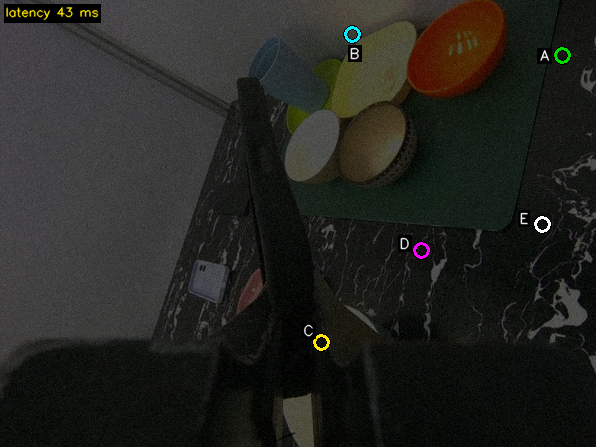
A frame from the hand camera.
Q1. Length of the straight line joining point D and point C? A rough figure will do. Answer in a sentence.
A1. The distance of point D from point C is about 38 cm.

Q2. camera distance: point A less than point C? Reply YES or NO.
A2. NO

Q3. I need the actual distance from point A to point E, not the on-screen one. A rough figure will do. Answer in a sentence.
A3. Point A and point E sit about 18 cm from each other.

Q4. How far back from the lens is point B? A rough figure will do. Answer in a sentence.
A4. The depth of point B is 59 cm.

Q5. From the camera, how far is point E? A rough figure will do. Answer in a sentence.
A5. Point E sits 34 cm from the camera.

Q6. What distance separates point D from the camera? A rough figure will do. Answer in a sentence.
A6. From where the picture was taken, point D is about 43 cm away.

